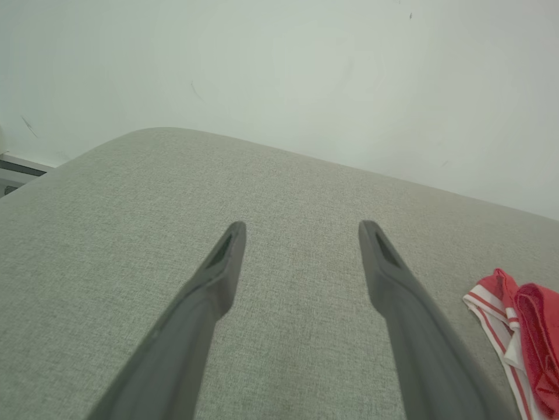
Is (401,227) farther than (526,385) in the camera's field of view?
Yes

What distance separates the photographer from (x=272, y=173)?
0.38m

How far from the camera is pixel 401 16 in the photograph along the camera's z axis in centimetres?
49.1

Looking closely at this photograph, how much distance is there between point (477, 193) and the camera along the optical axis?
613mm

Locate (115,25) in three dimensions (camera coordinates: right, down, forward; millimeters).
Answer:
(-331, -371, 585)

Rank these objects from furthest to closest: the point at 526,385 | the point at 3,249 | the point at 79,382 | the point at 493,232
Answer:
the point at 493,232 → the point at 3,249 → the point at 526,385 → the point at 79,382

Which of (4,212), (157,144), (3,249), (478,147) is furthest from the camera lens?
(478,147)

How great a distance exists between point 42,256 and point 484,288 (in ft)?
1.20

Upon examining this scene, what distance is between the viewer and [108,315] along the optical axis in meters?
0.19

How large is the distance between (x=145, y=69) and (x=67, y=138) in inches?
11.82

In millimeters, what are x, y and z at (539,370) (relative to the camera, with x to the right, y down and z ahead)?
(179, 110, 169)

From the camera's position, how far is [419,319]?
0.07 m

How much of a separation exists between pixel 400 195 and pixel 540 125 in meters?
0.41

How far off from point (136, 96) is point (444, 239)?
0.68 meters

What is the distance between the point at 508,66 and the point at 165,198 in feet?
2.08

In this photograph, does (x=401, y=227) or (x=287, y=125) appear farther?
(x=287, y=125)

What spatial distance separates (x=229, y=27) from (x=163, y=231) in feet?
1.55

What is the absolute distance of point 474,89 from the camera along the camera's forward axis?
52.0cm

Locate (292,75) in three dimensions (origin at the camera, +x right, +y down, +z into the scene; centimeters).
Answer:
(2.6, -26.9, 57.3)

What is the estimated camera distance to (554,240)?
1.181 feet

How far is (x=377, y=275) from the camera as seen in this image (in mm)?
79

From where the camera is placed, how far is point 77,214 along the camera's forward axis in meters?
0.27

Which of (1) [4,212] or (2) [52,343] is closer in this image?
(2) [52,343]
